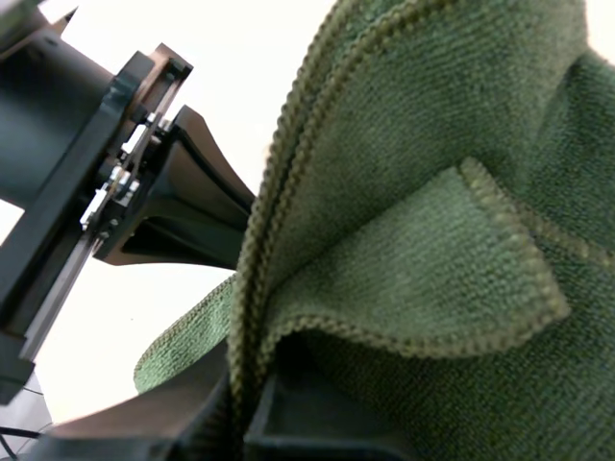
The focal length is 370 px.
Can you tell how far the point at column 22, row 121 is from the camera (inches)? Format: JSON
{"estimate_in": 3.4}
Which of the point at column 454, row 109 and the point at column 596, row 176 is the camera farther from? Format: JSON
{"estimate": "point at column 596, row 176"}
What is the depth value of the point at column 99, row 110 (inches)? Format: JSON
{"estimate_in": 3.6}
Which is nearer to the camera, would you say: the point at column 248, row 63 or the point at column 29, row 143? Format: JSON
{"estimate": "point at column 29, row 143"}
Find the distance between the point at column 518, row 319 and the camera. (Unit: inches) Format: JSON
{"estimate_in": 3.1}
